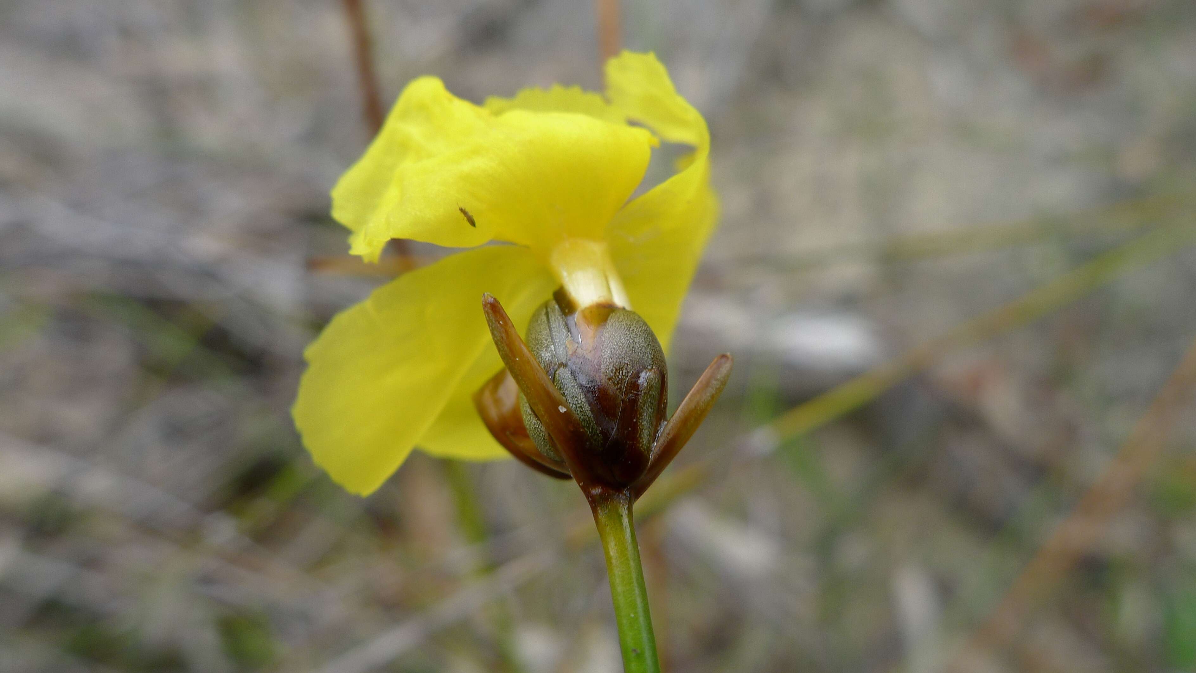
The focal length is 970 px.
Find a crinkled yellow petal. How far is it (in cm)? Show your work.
Location: (488, 173)
Opposite edges: (333, 190), (646, 164)
Size in the image = √((646 − 333)² + (190 − 164)²) = 314 px
Actual size ≈ 1.7 cm
Depth = focal length × actual size ÷ size in the image = 970 × 1.7 ÷ 314 = 5.3 cm
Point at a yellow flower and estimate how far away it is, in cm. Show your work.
Location: (521, 206)
Opposite edges: (303, 439), (669, 84)
Size in the image = √((669 − 303)² + (439 − 84)²) = 510 px
Actual size ≈ 2.9 cm
Depth = focal length × actual size ÷ size in the image = 970 × 2.9 ÷ 510 = 5.5 cm
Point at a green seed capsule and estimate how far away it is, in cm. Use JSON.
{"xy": [600, 385], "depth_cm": 4.7}
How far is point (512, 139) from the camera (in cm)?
5.2
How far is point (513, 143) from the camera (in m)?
0.052
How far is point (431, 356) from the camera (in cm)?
5.7
